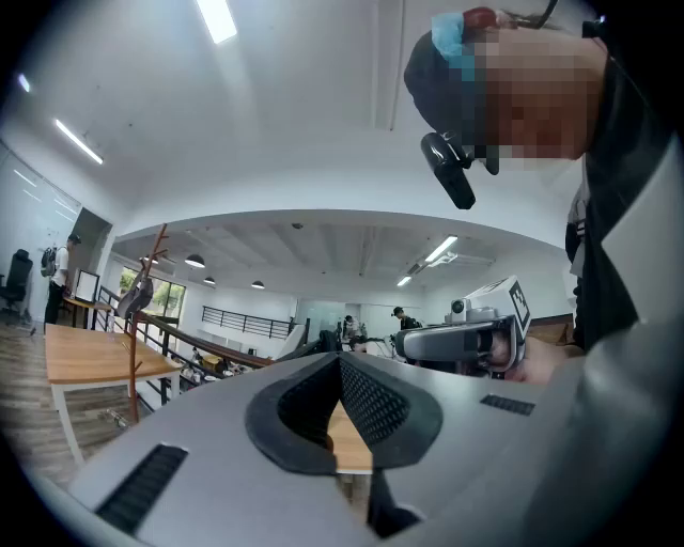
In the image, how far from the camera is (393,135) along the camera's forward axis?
137.0 centimetres

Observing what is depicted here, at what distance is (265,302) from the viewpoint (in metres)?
7.03

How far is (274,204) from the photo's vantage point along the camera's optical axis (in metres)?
1.33

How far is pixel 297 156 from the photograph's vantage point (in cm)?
139.6

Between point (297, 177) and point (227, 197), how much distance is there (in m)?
0.80

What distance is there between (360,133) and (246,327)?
8.28m

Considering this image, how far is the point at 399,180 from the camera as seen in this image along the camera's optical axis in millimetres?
1288

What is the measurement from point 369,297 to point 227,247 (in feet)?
19.81

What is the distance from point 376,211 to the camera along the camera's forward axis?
1.26 meters

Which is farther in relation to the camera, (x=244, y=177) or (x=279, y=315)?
(x=279, y=315)

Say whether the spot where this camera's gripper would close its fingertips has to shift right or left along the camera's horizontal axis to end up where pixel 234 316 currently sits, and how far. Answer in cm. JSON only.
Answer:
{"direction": "left", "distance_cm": 521.6}

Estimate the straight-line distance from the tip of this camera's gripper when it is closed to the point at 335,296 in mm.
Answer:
6818

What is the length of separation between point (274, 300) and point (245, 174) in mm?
6437

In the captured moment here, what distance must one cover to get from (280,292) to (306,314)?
5.060 feet

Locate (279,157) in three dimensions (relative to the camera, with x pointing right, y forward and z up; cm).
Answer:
(-64.8, 141.3, 120.3)

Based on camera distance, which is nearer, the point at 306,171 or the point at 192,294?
the point at 306,171

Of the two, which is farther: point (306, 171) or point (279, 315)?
point (279, 315)

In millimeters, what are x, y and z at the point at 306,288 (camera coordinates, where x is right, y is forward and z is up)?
(-1549, 6915, -708)

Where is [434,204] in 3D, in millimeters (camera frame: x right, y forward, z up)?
(808, 1237, 597)

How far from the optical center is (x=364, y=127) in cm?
140.4

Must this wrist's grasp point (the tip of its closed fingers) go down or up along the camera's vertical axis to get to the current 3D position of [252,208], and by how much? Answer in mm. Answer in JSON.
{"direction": "up", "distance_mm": 654}

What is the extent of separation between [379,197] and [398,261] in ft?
13.21

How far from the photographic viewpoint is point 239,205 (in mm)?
1364

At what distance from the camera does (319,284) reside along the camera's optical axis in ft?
22.77

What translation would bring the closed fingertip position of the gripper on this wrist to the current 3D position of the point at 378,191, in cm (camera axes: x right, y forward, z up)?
(31.0, 117.0, 74.9)
